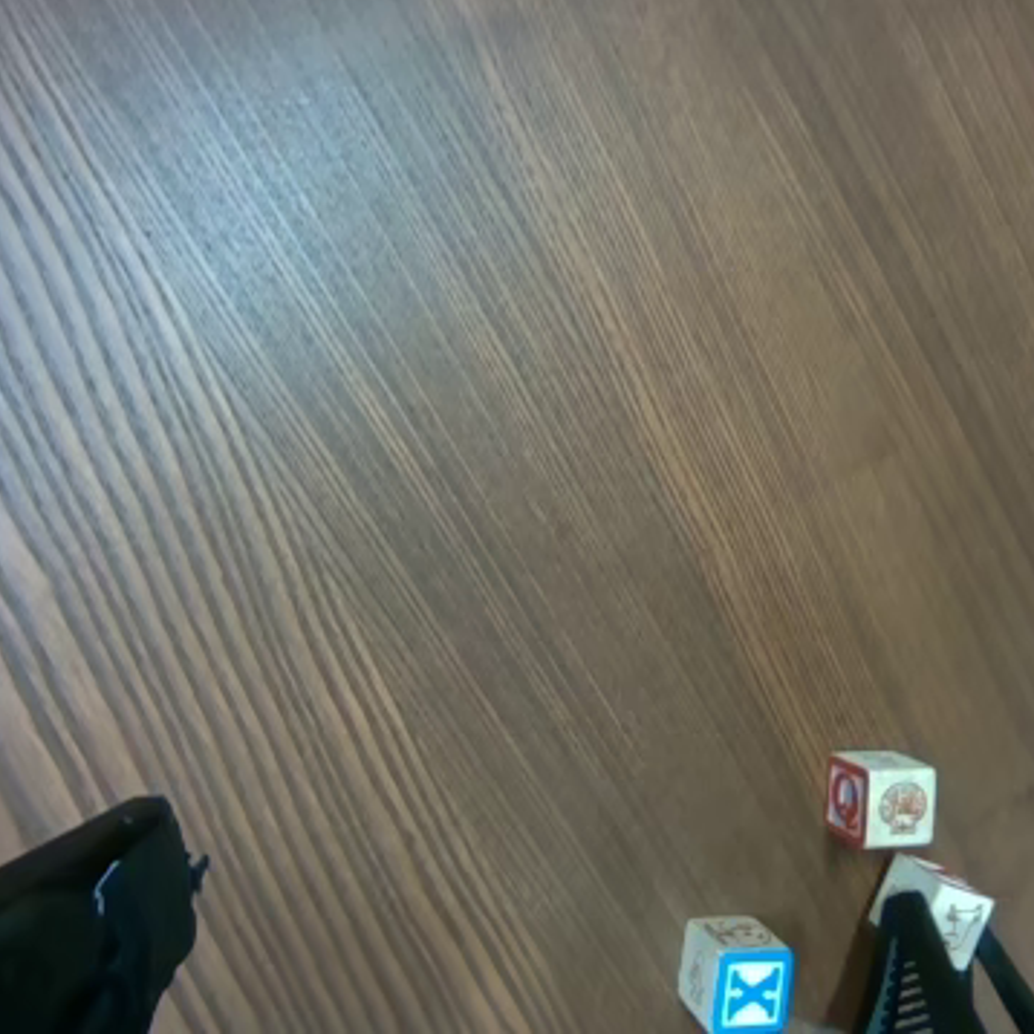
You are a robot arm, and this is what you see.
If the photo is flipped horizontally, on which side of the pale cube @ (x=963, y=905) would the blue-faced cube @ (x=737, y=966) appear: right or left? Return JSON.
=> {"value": "right"}
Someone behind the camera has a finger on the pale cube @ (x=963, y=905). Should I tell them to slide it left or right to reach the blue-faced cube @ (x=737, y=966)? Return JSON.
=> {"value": "left"}
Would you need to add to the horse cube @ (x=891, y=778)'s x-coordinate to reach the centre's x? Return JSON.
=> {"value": "no"}
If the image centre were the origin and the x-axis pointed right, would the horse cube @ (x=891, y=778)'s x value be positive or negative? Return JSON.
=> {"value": "positive"}
